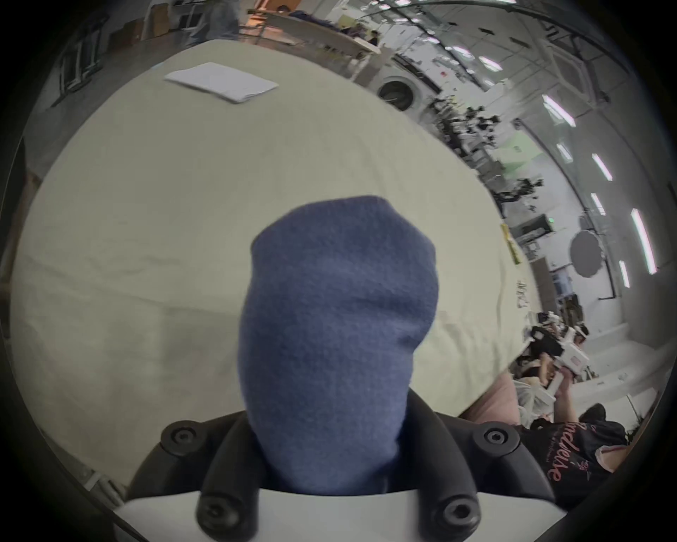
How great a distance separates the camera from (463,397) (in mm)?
305

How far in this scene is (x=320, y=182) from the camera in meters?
0.270

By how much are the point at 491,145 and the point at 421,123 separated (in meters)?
2.415

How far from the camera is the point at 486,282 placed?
20.59 inches

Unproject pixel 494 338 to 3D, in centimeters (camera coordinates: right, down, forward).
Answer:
(46.6, 20.0, 46.0)

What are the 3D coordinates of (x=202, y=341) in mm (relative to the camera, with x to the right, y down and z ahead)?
(-116, 59, 137)

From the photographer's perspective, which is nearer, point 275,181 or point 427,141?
point 275,181

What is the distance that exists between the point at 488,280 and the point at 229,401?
2.334 ft

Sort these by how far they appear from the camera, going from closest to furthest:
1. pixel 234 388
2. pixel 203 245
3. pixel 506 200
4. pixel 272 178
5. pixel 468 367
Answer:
pixel 234 388, pixel 203 245, pixel 272 178, pixel 468 367, pixel 506 200

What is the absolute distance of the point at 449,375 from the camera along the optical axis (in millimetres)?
294

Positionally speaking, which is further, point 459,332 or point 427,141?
point 427,141

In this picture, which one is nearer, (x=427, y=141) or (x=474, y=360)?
(x=474, y=360)

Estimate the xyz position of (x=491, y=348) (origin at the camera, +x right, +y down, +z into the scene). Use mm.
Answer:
(434, 220, 433)

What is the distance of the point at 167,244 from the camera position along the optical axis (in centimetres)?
14.2

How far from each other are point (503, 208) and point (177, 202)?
5251 mm

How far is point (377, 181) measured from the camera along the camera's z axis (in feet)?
1.143

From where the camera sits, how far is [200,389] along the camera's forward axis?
12.1 cm

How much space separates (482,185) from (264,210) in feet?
5.096

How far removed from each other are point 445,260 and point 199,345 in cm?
44.5

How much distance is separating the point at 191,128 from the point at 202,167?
0.289ft

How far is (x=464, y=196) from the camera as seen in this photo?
0.673 metres

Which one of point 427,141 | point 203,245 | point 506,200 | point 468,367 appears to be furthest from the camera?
point 506,200

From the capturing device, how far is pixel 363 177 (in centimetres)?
33.0
